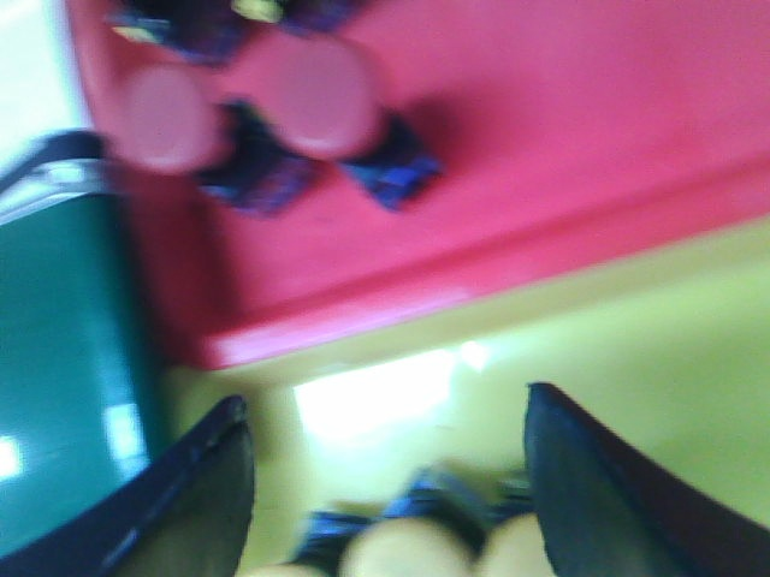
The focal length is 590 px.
To center the red plastic tray at 597,129 on the tool axis, the gripper moves 3.1 inches right and 1.7 inches up.
The side offset from the fingertips to the yellow tray at 656,337 works out to 3.9 inches right.
From the look of it, the red plastic tray at 597,129 is 9.1 inches from the camera.
